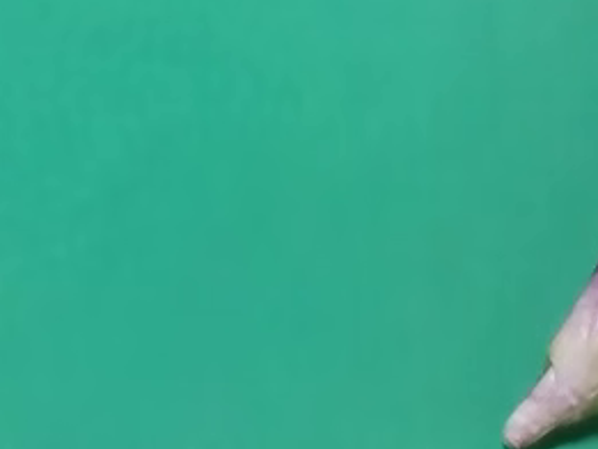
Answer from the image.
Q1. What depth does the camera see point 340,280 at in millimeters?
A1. 371 mm.

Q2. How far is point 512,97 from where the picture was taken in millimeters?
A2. 403 mm.

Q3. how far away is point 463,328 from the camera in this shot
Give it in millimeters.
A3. 370 mm.

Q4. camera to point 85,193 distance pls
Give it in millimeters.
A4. 373 mm.

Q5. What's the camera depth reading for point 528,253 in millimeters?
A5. 382 mm.

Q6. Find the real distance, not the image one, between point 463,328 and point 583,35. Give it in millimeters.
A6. 103 mm.

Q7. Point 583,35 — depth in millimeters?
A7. 415 mm.

